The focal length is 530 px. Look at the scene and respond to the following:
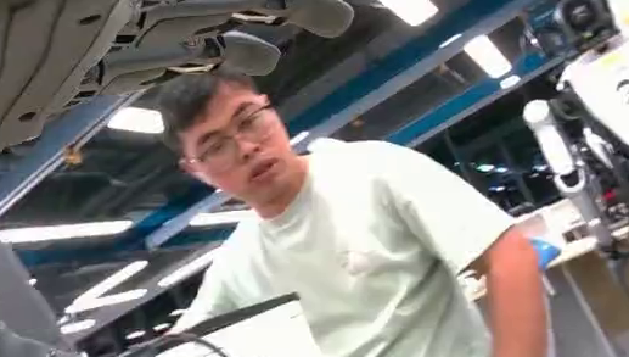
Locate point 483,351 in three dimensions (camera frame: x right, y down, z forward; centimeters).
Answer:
(29.5, 30.1, 87.6)

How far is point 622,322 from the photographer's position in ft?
9.179

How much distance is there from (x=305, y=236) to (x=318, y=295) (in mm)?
106

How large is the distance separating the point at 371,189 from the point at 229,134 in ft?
0.830

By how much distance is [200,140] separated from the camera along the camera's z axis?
2.846 ft

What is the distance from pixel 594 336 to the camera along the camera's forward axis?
9.438 feet

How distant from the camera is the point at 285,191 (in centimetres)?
94.6

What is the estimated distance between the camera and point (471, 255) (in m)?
0.793

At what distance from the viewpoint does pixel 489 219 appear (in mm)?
815

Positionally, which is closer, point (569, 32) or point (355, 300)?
point (355, 300)

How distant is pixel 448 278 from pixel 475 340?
119 millimetres

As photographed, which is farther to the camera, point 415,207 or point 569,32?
point 569,32

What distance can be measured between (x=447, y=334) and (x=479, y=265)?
149mm

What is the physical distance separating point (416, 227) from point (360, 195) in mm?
113

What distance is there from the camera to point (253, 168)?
0.892m

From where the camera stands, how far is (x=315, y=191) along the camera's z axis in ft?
3.090

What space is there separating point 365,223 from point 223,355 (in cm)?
45.1

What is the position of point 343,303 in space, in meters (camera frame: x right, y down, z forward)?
(0.051, 0.215, 0.884)

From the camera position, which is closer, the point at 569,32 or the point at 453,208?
the point at 453,208

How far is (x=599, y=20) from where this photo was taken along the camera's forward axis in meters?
2.136

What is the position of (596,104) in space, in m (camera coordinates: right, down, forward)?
(1.109, -0.292, 2.014)
